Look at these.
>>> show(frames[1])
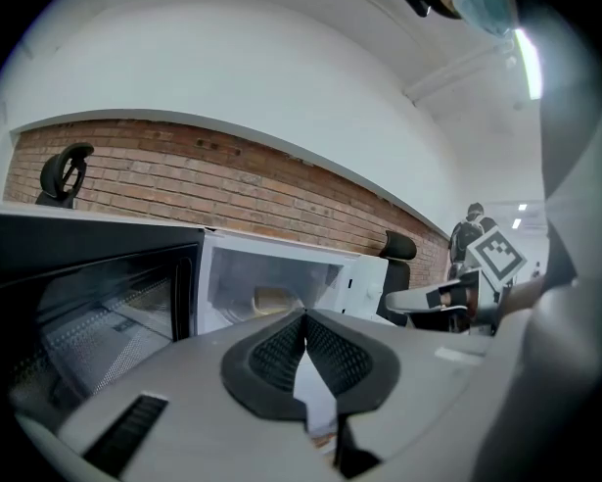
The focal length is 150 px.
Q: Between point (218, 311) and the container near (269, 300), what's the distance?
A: About 5.2 inches.
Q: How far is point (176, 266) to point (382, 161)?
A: roughly 43.3 inches
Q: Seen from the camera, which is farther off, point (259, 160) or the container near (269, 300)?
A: Point (259, 160), by depth.
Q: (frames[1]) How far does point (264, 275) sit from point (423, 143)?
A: 73.6 inches
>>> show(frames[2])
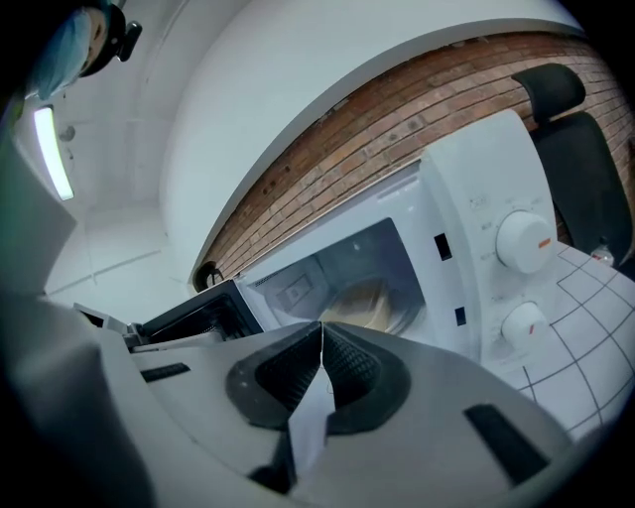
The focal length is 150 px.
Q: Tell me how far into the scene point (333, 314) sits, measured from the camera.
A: 10.0 inches or so.
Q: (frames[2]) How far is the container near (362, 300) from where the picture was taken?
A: Estimated at 9.6 inches.
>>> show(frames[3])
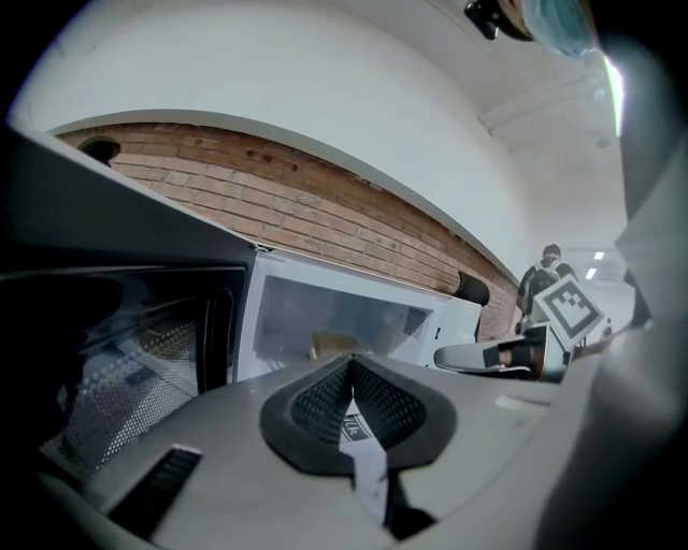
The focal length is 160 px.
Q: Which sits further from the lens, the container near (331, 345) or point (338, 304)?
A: Point (338, 304) is more distant.
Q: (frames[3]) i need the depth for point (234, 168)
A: I'd estimate 19.2 inches.
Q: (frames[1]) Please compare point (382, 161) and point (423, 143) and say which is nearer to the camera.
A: Point (382, 161) is closer to the camera.
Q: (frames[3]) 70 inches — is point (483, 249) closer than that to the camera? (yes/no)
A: yes
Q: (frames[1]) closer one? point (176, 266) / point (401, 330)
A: The closer one is point (401, 330).
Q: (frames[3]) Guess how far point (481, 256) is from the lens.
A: Estimated at 43.4 inches.
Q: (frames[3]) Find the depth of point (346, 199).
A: It's about 26.0 inches away.
